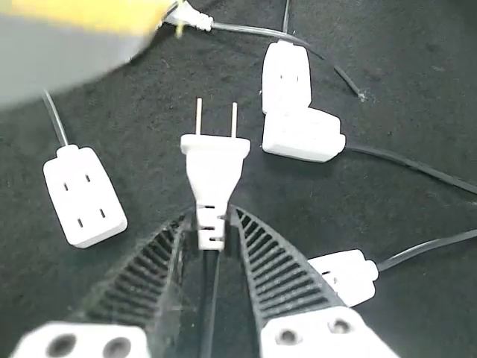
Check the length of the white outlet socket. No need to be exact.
Approx. 6 cm
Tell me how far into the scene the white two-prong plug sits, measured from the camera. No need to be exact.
Approx. 13 cm
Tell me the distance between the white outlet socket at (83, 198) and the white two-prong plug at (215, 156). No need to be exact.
Approx. 9 cm
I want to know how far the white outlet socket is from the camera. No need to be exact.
Approx. 18 cm
